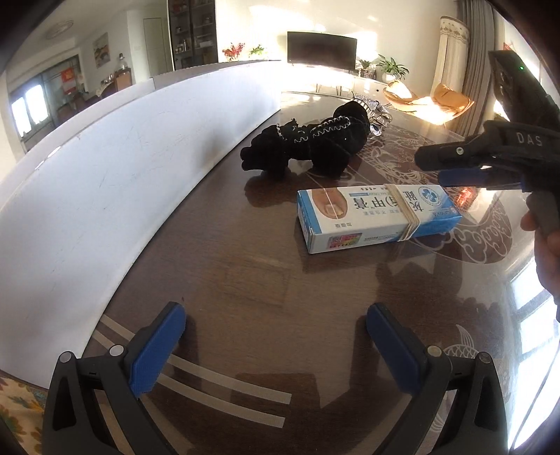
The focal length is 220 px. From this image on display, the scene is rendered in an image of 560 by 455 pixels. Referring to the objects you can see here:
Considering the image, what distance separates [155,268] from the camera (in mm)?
128

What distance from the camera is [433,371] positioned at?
0.05 metres

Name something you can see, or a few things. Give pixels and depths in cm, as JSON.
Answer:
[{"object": "box", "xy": [378, 217], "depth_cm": 12.6}]

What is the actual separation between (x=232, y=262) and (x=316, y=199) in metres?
0.07

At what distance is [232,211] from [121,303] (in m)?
0.11

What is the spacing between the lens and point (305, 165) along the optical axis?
0.20 metres

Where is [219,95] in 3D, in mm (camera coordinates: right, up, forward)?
(-58, 148, 177)

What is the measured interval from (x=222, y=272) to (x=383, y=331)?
0.10 metres

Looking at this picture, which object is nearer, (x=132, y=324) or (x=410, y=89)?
(x=132, y=324)

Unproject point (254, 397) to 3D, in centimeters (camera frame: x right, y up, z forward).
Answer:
(-1.1, -7.5, 8.3)

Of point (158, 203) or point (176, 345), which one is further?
point (158, 203)

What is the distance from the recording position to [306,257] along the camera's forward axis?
0.13 metres

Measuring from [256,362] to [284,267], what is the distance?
5.9 centimetres

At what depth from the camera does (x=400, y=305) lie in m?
0.11

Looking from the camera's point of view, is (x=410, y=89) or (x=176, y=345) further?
(x=410, y=89)

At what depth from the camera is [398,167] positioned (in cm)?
20.9

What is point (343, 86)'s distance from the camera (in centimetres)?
228.1

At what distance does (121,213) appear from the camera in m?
0.12
